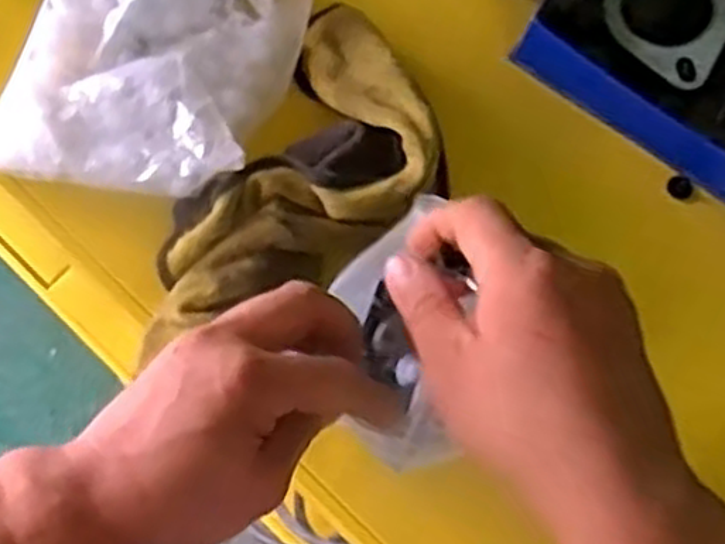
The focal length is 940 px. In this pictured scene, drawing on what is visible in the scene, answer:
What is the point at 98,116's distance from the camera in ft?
2.040

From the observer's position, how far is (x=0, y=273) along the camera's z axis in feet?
4.423

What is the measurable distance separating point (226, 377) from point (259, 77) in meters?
0.353

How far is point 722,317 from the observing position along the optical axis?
650 millimetres

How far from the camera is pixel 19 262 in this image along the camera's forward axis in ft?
3.942

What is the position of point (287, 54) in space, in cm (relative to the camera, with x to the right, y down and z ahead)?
(-5.3, -14.7, 65.4)

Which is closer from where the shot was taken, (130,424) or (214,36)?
(130,424)

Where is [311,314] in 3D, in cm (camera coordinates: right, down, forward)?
(-2.2, 1.8, 38.7)

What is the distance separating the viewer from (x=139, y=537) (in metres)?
0.339

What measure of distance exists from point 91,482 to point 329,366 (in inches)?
4.10

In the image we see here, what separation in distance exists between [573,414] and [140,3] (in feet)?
1.444

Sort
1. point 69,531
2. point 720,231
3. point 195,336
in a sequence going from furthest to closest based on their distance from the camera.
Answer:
1. point 720,231
2. point 195,336
3. point 69,531

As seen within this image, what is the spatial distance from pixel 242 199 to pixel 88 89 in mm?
130

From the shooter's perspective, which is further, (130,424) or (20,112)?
(20,112)

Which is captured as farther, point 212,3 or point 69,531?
point 212,3

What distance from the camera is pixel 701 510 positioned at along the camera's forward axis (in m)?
0.333

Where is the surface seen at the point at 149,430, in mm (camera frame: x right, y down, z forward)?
(-80, 60, 344)

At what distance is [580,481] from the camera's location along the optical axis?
0.330m

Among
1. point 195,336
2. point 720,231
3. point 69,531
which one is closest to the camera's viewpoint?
point 69,531

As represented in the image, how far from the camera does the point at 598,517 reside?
32.5 centimetres

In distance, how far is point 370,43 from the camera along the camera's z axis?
25.42 inches

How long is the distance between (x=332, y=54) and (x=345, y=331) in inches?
11.77

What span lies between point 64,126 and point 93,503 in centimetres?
35.4
